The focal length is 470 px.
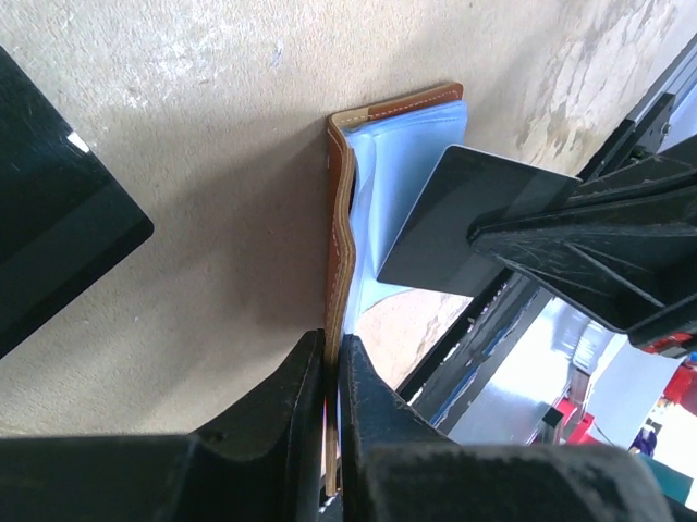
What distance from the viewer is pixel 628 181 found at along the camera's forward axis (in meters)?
0.18

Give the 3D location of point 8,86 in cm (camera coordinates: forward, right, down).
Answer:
(8.9, -6.4, -3.3)

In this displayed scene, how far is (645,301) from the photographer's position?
192mm

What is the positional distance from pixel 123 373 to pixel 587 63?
1.068ft

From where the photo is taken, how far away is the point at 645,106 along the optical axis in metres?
0.44

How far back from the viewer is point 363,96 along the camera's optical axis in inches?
6.90

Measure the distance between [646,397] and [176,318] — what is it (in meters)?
2.79

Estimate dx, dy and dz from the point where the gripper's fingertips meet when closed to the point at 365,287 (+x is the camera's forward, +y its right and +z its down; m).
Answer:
(0.064, 0.013, -0.013)

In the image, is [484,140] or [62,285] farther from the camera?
[484,140]

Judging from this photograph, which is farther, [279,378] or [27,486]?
[279,378]

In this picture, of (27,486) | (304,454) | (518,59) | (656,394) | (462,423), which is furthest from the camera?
(656,394)

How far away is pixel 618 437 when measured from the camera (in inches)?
89.43

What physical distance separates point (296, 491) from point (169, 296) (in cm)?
9.8

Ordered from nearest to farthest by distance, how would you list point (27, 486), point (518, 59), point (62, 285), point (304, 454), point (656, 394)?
point (27, 486) < point (304, 454) < point (62, 285) < point (518, 59) < point (656, 394)

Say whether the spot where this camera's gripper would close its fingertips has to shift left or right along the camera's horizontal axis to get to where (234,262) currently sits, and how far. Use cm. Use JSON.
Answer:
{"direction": "left", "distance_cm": 3.5}

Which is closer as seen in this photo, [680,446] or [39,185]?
[39,185]

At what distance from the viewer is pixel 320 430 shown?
4.54 inches

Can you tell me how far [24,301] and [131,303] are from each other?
0.123ft

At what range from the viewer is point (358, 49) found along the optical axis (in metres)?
0.16

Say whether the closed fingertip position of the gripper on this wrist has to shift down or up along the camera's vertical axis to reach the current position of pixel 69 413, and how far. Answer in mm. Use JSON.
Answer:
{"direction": "down", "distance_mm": 22}

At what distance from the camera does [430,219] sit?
0.19m

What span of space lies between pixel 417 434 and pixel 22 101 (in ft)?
0.32

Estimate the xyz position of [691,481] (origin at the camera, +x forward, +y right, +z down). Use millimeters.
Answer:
(2107, 1591, 1024)

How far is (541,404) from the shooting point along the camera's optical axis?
0.73 metres

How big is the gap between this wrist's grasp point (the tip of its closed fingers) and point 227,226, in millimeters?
52

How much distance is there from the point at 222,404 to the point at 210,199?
9.2 cm

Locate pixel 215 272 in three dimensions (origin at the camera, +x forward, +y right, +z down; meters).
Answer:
(0.162, -0.046, 0.004)
